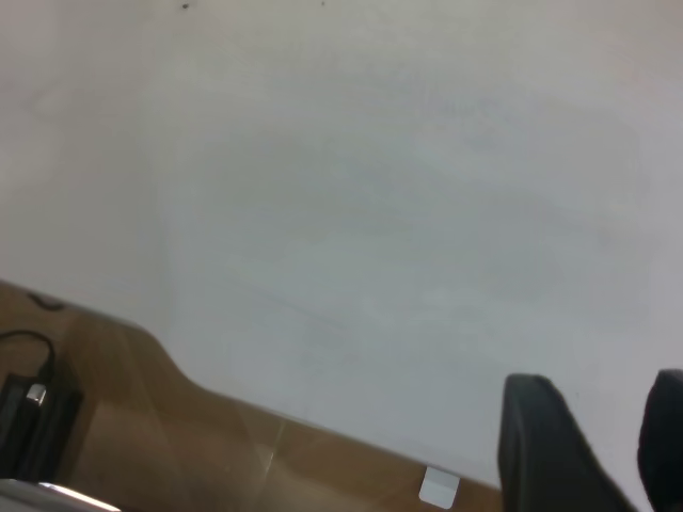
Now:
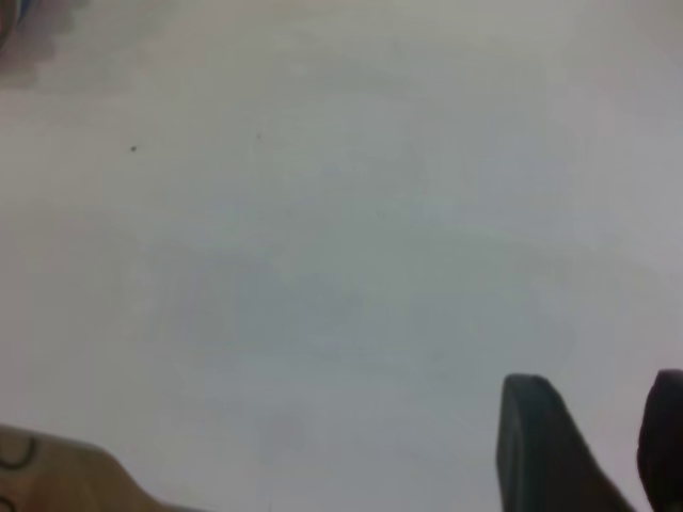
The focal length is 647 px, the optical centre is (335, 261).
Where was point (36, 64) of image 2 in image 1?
out of view
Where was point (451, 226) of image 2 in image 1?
[528, 131]
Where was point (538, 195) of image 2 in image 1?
[631, 104]
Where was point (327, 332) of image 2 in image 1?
[380, 236]
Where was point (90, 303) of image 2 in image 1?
[135, 179]
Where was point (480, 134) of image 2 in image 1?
[575, 25]
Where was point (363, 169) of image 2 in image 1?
[437, 54]
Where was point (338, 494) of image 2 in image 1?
[377, 402]
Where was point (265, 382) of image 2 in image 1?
[311, 282]
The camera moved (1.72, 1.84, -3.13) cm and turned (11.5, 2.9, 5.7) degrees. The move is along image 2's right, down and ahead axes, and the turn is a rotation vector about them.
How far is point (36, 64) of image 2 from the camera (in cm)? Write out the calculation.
Same point in image 1: out of view, so can't triangulate
Depth by eye ~ 60.8 cm
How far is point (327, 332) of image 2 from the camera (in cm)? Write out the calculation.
Same point in image 1: (380, 236)
Lens distortion: small
Corrected for the turn = (380, 236) rotated by (-11.5, -2.9, -5.7) degrees = (351, 364)
Disparity in y = 364 - 332 = 32 px
Pixels from centre = 364 - 261 = 103 px
Depth = (focal length * move down - pixels from centre * move ahead) / disparity = (647 * 1.84 - 103 * (-3.13)) / 32 = (1190.48 - (-322.39)) / 32 = 1512.87 / 32 = 47.3 cm
